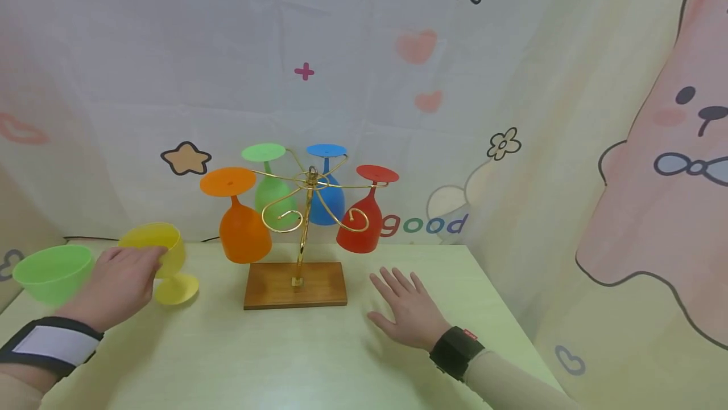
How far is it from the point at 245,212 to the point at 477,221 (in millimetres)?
634

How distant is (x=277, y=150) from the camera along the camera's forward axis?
0.512 m

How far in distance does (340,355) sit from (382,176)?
0.368 m

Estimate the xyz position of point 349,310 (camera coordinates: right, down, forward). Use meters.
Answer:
(-0.020, 0.249, 0.625)

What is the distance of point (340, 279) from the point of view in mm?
678

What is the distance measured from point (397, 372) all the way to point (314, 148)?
1.589 ft

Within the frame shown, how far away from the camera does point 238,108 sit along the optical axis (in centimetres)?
57.2

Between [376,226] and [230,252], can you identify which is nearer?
[230,252]

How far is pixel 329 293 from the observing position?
642 millimetres

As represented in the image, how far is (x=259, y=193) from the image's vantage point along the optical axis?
55.5 centimetres

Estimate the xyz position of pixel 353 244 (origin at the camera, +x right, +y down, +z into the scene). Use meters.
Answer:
(-0.011, 0.084, 0.568)

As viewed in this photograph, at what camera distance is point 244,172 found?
0.430m

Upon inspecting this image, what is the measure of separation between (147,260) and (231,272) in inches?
10.05

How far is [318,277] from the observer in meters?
0.671

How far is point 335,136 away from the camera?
24.49 inches

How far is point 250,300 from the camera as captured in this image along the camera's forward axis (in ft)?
1.938

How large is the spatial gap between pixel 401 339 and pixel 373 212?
0.242 meters

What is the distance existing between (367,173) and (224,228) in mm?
258

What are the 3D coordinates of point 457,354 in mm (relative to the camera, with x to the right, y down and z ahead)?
(141, 235, 414)
